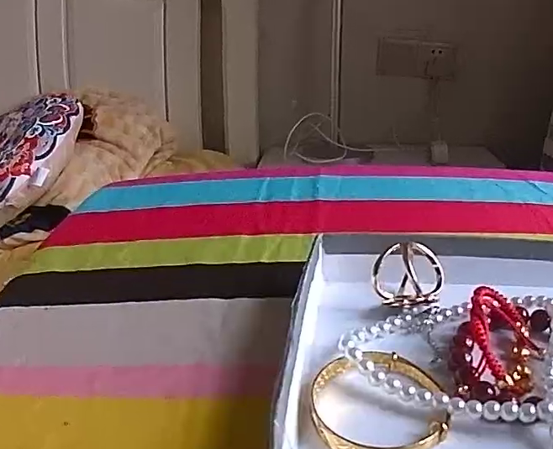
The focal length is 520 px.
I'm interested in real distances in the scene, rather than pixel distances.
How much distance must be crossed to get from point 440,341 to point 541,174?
346 mm

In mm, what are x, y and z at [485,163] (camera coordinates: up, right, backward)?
(142, 433, -1036)

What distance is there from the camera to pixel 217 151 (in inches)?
46.43

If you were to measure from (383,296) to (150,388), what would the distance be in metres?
0.127

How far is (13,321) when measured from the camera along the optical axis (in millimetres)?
306

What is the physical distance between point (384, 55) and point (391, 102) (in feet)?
0.363

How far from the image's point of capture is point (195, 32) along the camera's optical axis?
1074 mm

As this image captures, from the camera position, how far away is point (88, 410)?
0.224m

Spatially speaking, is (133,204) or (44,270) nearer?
(44,270)

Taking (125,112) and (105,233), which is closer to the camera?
(105,233)

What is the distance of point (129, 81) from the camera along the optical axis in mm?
1120

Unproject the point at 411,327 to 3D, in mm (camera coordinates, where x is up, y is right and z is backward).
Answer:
(-52, 68, -252)

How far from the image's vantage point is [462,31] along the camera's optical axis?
3.465ft

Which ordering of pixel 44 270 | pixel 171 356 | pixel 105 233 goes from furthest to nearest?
pixel 105 233 → pixel 44 270 → pixel 171 356

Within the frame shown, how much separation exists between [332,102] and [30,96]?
2.365 ft

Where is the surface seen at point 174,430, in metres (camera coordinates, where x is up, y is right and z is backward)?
(-0.085, -0.047, -0.208)

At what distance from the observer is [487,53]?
1.070 m

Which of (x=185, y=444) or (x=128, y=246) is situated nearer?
(x=185, y=444)

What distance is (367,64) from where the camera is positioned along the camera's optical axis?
110.5cm

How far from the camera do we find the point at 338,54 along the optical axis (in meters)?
1.047

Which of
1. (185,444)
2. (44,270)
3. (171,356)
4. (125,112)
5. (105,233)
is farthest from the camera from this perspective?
(125,112)

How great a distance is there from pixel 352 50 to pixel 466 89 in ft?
0.898

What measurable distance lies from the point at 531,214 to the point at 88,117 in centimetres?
88.3
